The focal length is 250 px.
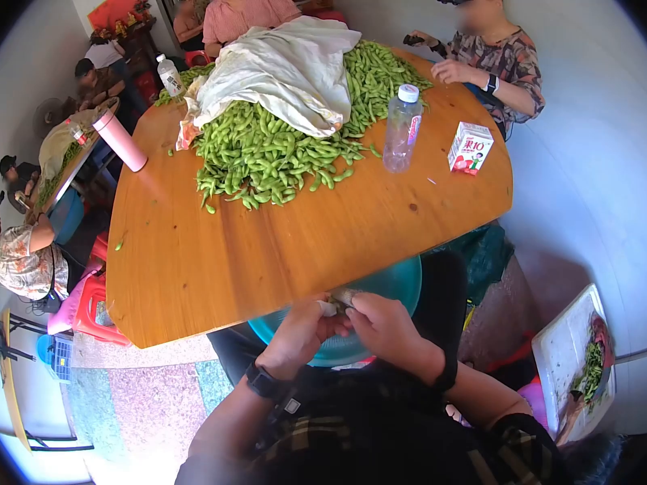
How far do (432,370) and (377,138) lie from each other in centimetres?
47.0

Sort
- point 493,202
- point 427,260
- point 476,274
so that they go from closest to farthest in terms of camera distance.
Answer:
point 493,202, point 427,260, point 476,274

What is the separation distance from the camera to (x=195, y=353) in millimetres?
1058

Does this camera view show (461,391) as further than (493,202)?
No

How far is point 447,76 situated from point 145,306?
0.982 metres

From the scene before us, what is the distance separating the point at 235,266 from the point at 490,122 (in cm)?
77.6

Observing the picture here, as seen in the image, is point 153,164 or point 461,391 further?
point 153,164

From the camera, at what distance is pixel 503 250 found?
3.618 ft

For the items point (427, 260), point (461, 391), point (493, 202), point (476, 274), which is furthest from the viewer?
point (476, 274)

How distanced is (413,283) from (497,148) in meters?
0.426

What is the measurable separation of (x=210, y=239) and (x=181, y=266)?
0.262 feet

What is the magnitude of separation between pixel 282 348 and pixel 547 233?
1.435m

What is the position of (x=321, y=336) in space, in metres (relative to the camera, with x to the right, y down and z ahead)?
(-0.004, 0.139, 0.352)

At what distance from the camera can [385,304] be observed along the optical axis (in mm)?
304

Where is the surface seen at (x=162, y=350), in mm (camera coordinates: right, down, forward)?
(-900, 602, 1083)

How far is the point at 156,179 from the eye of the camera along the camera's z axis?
54.2cm

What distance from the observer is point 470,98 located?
60.4 cm

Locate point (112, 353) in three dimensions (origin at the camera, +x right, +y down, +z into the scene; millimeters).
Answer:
(-1348, 706, 1032)

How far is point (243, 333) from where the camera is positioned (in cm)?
48.9

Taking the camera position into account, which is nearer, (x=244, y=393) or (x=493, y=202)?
(x=244, y=393)

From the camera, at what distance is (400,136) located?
1.296 ft

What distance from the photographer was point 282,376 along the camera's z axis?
287mm

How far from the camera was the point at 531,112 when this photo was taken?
0.523 metres
